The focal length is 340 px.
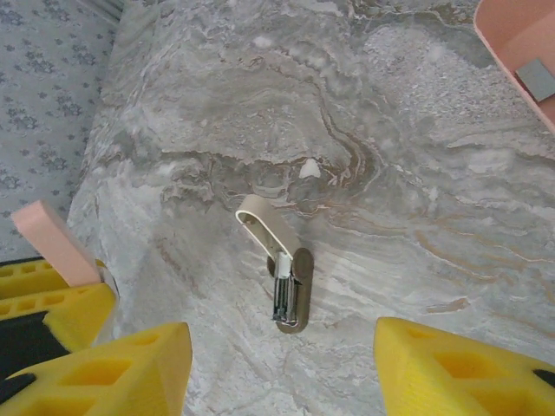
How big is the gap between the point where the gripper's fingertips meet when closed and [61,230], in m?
0.151

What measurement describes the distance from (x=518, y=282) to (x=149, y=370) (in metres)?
0.195

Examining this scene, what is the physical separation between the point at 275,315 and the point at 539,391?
21.1 centimetres

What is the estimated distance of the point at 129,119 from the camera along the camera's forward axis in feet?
1.792

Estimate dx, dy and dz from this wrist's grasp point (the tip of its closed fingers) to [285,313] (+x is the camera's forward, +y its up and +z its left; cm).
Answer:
(15.9, -4.3, -0.4)

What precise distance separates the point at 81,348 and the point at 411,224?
212 mm

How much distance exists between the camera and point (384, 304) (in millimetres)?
225

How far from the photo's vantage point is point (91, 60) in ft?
2.320

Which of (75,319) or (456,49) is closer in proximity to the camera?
(75,319)

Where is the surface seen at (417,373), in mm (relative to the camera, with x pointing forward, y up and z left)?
(67, -33, -28)

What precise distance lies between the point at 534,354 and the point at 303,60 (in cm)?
28.9

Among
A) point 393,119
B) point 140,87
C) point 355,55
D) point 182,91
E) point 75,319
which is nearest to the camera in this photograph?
point 75,319

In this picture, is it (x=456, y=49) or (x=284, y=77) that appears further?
(x=284, y=77)

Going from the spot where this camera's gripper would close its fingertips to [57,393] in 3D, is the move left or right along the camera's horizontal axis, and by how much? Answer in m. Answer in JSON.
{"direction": "left", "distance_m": 0.040}

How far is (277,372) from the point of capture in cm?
26.4

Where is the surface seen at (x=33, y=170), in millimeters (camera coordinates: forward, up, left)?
(625, 71, 458)

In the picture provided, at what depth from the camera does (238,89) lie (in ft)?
1.253

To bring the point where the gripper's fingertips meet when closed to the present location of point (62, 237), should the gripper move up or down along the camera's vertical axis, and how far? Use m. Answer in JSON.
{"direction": "up", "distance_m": 0.020}

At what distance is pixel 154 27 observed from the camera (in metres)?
0.571

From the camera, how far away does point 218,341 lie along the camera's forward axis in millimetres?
311

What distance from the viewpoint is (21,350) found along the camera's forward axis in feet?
0.546

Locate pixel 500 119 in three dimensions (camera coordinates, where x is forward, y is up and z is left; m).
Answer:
(0.207, 0.055, -0.137)

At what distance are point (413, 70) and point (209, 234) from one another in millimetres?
239

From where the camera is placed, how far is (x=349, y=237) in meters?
0.253

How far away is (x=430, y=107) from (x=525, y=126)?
0.194ft

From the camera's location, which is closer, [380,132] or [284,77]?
[380,132]

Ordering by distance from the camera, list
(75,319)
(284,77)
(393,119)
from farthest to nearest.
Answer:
(284,77) → (393,119) → (75,319)
